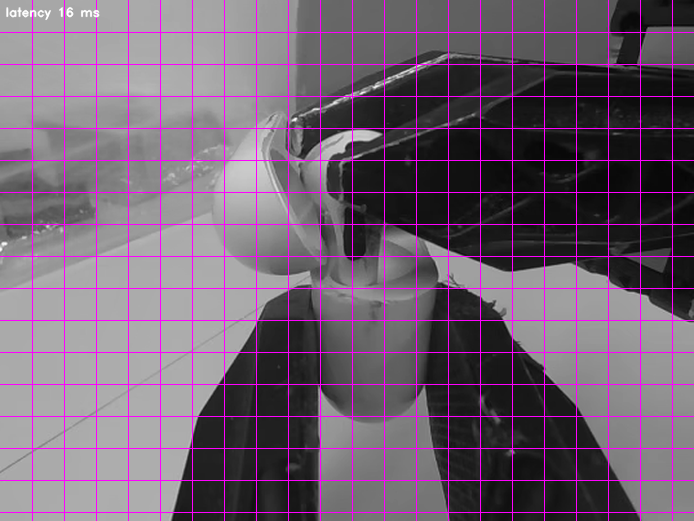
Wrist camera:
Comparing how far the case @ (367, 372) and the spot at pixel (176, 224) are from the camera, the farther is the spot at pixel (176, 224).
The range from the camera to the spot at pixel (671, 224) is 0.074 metres.
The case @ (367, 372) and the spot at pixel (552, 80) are 0.049 metres apart.
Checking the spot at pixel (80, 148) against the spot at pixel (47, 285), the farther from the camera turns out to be the spot at pixel (80, 148).
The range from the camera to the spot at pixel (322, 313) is 0.077 metres.
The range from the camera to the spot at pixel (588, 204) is 0.070 metres.
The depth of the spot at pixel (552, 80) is 0.066 metres.
